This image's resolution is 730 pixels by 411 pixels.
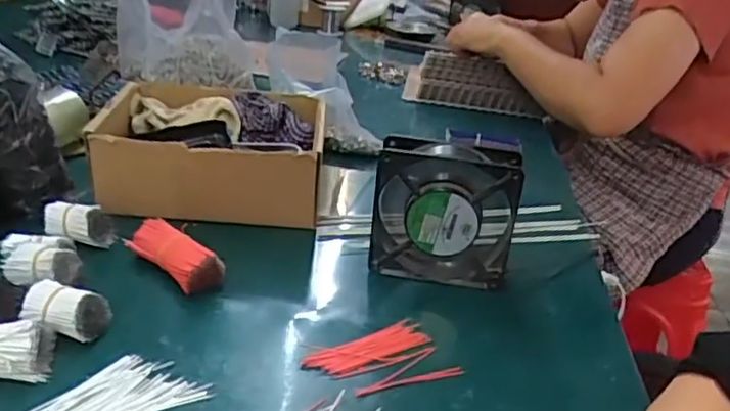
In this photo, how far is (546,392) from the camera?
1.493ft

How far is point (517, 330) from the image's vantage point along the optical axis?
1.703ft

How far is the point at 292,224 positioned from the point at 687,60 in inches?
26.62

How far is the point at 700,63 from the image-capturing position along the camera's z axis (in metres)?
0.969

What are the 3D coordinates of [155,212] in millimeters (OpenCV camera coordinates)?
(-197, 6, 606)

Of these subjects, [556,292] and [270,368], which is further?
[556,292]

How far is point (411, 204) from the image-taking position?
1.772 feet

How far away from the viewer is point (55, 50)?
1.098 meters

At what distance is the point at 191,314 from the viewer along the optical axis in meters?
0.489

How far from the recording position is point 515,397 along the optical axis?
446 millimetres

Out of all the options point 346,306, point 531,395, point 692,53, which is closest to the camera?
point 531,395

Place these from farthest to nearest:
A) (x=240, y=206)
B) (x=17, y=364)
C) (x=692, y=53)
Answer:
(x=692, y=53) → (x=240, y=206) → (x=17, y=364)

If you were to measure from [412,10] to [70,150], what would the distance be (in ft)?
4.654

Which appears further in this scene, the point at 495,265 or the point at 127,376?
the point at 495,265

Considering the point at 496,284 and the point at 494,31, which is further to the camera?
the point at 494,31

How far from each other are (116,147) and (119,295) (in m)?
0.136

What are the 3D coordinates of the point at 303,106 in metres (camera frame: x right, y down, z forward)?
(-0.068, -0.109, 0.711)

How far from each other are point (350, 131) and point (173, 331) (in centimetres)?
39.1

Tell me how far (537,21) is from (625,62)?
0.436 meters

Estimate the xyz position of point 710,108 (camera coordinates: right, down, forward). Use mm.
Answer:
(541, -152, 1008)

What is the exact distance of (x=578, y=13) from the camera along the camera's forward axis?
136.6 centimetres

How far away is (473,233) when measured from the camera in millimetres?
537

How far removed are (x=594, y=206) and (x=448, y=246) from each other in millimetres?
617
